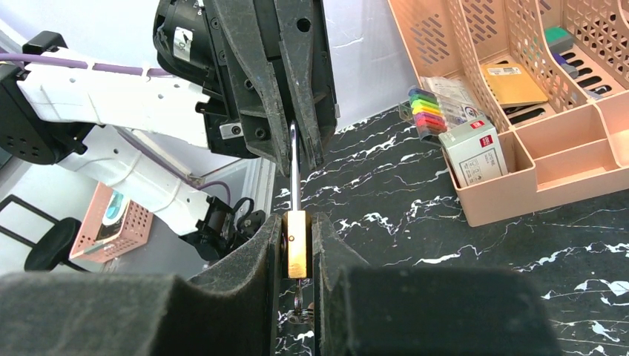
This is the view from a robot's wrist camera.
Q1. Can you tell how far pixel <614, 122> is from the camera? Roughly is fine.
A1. roughly 37 cm

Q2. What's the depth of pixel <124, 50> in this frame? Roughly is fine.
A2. roughly 62 cm

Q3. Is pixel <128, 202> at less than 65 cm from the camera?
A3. nope

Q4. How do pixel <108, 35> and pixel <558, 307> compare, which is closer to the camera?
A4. pixel <558, 307>

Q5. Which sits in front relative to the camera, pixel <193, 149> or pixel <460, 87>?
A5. pixel <460, 87>

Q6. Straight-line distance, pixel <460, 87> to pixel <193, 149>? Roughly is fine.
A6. roughly 63 cm

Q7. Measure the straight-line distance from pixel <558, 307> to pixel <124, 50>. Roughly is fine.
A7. roughly 79 cm

